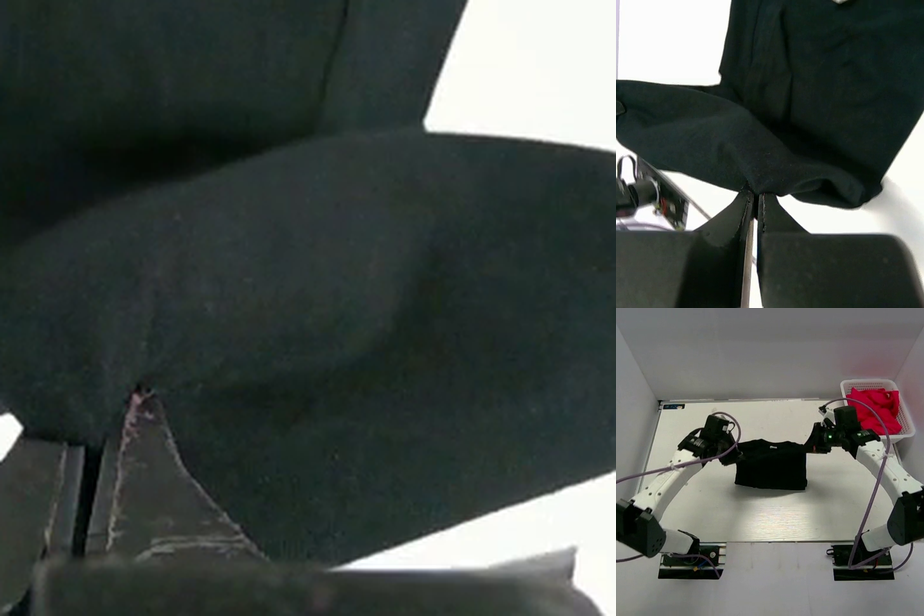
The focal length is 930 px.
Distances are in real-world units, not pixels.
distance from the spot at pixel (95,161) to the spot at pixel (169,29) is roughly 5.0 centimetres
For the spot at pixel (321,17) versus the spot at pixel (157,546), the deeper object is the spot at pixel (321,17).
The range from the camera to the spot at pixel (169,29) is 30.2 centimetres.
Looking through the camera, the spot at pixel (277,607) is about 3.4 centimetres away.
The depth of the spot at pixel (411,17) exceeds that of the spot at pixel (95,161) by 7.7 centimetres.
